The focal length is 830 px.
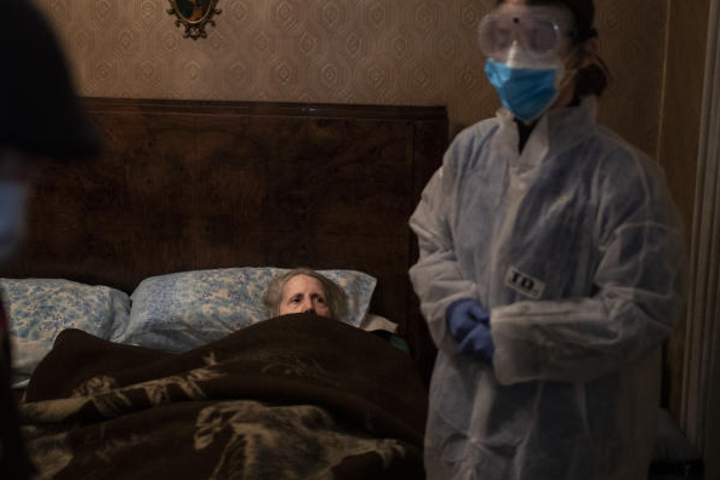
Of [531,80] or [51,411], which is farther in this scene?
[51,411]

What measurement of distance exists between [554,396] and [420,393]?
0.89m

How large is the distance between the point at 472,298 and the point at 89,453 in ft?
3.15

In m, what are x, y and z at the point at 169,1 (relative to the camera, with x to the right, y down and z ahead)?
(-0.70, -0.87, 2.95)

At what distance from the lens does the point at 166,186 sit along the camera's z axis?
301 cm

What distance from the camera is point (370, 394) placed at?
7.25ft

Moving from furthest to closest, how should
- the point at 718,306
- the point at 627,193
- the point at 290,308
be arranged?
1. the point at 290,308
2. the point at 718,306
3. the point at 627,193

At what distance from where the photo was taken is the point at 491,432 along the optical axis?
1.58m

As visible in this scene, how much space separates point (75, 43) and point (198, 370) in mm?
1472

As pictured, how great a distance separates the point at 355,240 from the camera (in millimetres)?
3021

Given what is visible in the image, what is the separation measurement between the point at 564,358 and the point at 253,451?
0.71 metres

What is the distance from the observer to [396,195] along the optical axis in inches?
118

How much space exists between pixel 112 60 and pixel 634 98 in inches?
74.1

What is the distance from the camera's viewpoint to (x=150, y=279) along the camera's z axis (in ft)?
9.86

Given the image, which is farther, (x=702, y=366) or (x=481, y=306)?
(x=702, y=366)

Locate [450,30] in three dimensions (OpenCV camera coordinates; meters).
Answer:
(0.32, -0.74, 2.96)

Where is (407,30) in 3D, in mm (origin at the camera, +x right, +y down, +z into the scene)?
(170, -748, 2963)

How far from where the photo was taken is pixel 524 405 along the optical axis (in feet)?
5.13

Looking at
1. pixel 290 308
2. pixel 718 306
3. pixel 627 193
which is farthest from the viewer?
pixel 290 308

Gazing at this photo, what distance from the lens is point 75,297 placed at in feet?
9.27

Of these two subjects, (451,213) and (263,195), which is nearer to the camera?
(451,213)

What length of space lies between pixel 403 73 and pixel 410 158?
1.04 feet

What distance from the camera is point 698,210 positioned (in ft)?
7.11
